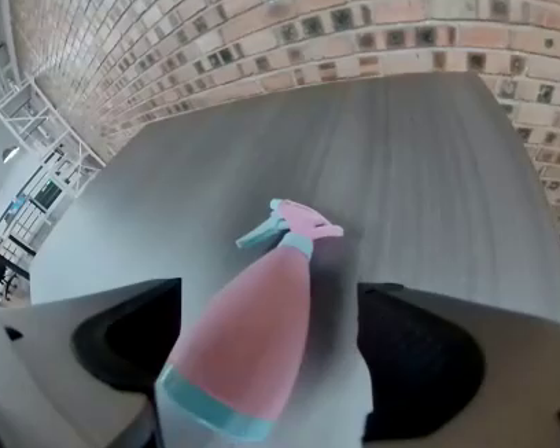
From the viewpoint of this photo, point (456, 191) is 19 centimeters away.
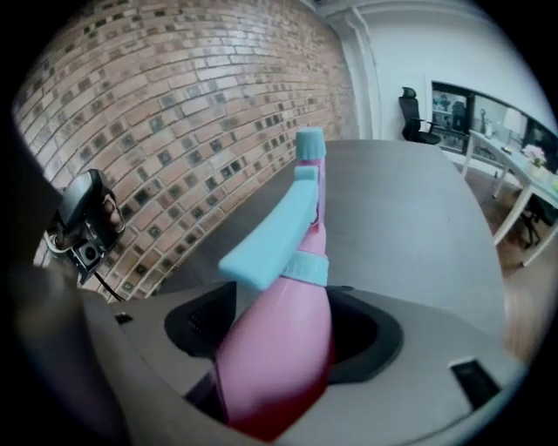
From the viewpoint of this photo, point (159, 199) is 37 centimeters away.
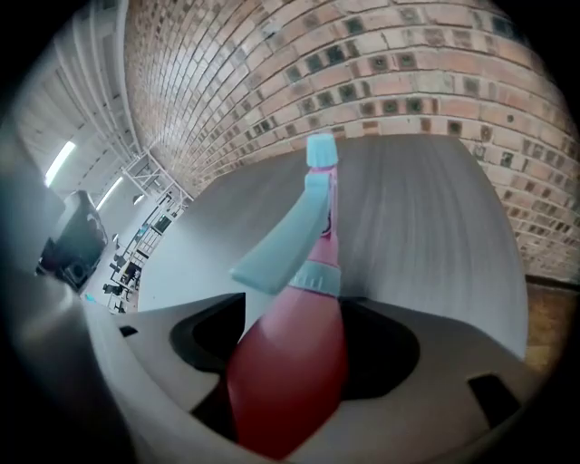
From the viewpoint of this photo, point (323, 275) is 8 centimeters away.
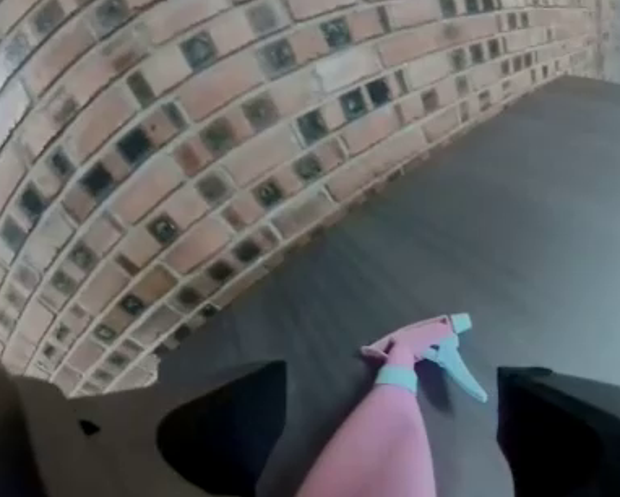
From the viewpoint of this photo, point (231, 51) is 30 centimeters away.
